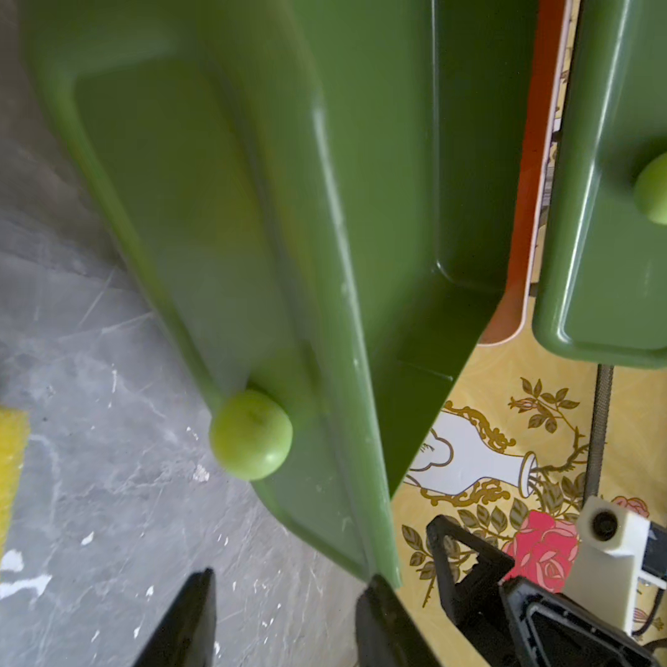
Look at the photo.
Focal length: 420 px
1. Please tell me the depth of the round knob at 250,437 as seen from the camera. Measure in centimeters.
11.1 cm
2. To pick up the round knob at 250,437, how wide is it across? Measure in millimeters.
23 mm
